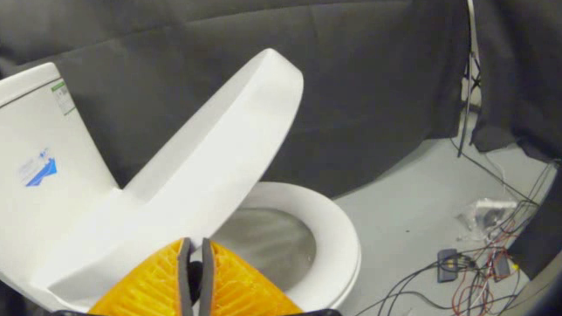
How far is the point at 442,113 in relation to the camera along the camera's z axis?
92.6cm

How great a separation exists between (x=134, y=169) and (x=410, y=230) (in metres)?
0.801

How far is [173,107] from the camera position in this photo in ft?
2.139

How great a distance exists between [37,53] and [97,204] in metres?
0.475

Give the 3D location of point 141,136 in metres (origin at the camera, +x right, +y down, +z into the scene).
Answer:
(-0.354, -0.060, 0.668)

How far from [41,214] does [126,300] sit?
0.365 m

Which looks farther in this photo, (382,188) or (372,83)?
(382,188)

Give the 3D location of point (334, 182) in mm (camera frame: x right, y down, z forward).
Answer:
(178, 93, 922)

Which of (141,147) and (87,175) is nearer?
(87,175)

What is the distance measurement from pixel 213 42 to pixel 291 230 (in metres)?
0.493

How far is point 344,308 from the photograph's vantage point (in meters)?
0.551

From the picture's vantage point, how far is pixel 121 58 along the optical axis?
549 mm

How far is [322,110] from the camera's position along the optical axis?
30.04 inches

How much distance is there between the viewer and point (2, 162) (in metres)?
0.241

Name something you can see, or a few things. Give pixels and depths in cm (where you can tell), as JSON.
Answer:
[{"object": "white seat ring", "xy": [338, 234]}, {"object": "white toilet lid", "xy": [202, 156], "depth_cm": 14.7}, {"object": "grey floor", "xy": [412, 217], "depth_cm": 77.0}, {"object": "tank", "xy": [2, 164], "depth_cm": 24.1}]

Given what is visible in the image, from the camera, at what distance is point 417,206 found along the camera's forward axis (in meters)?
0.806

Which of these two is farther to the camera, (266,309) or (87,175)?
(87,175)

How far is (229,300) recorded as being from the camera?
3.67 inches
